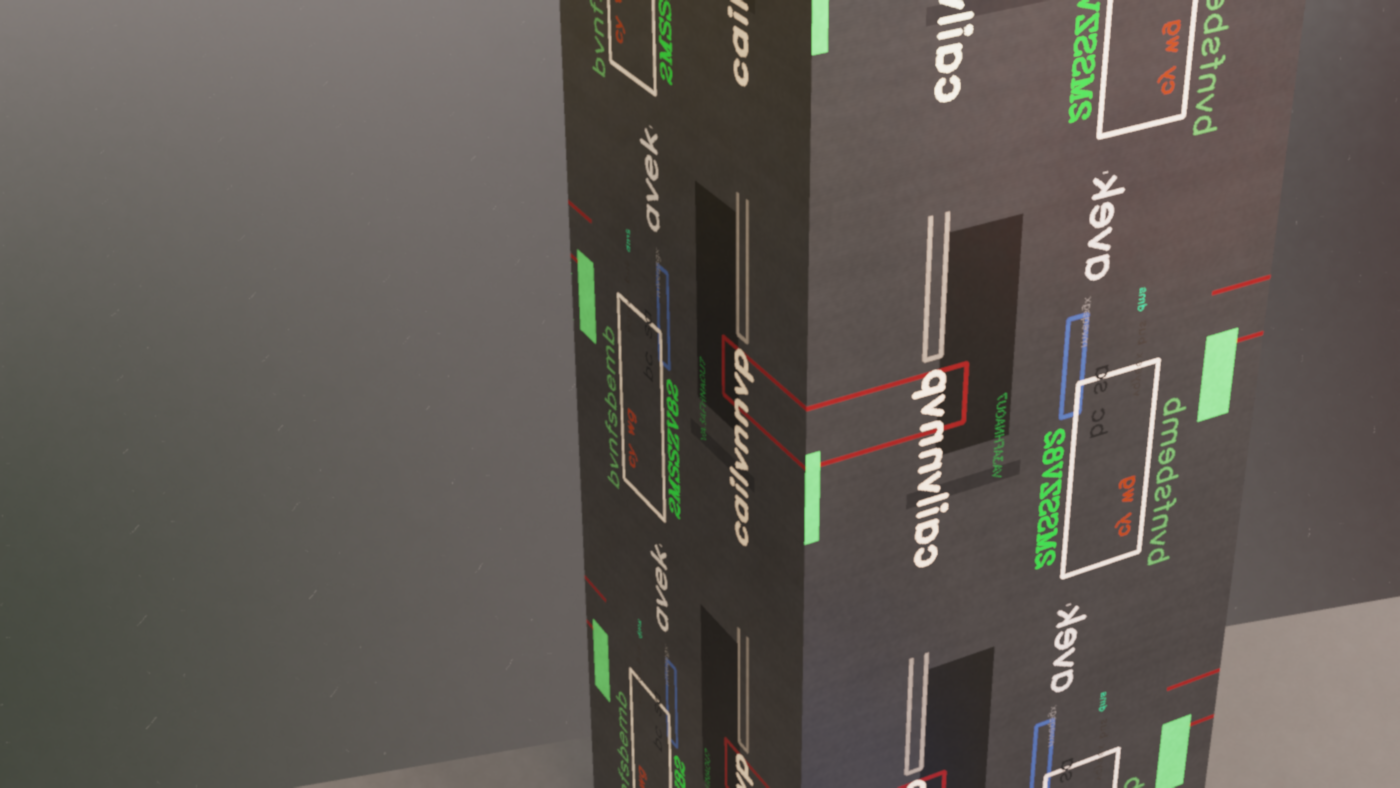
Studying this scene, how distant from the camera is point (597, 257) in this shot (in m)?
0.33

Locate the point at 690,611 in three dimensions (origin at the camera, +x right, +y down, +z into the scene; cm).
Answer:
(-0.1, 3.2, 33.1)

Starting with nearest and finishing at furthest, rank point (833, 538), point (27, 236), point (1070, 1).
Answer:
point (1070, 1), point (833, 538), point (27, 236)

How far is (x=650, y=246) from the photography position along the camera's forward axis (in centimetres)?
31.2

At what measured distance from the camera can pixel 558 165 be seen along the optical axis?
9.399ft

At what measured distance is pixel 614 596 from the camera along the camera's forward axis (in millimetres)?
358

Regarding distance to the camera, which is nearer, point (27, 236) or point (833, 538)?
point (833, 538)

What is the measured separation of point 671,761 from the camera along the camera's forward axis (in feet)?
1.16

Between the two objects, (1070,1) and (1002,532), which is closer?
(1070,1)

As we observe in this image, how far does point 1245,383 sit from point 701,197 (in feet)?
0.27

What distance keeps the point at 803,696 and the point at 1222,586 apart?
0.07 metres

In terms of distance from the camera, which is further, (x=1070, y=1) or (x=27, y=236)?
(x=27, y=236)

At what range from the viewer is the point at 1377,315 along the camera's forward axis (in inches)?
98.25

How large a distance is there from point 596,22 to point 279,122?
9.037 feet

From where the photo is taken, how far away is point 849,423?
28.6cm

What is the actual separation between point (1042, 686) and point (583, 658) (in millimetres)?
1660

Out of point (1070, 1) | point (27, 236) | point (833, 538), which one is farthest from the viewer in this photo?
point (27, 236)

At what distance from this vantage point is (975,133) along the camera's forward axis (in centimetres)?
27.5

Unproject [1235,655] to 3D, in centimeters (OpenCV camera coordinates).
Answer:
(10.4, 5.1, 44.3)

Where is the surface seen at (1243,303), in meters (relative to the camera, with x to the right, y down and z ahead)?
(0.074, -0.012, 0.311)

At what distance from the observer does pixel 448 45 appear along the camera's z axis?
10.584 ft

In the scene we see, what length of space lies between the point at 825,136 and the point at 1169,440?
81 millimetres

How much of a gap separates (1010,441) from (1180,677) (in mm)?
62
